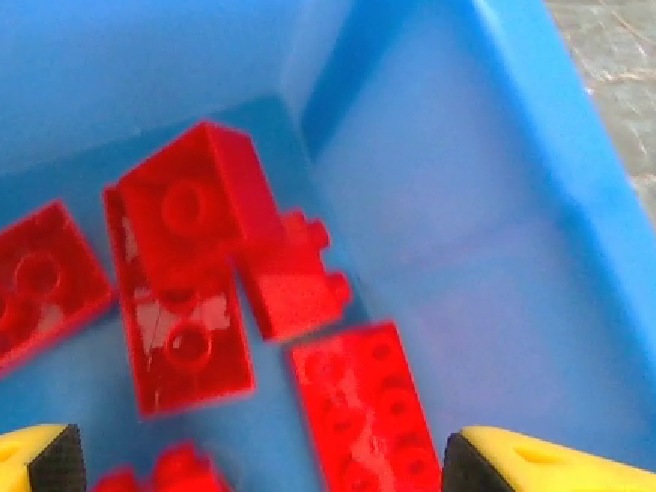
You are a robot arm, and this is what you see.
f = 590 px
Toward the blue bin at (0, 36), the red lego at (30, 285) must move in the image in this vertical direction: up.
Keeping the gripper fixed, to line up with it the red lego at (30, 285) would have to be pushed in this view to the right.
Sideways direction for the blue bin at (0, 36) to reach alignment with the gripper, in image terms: right.
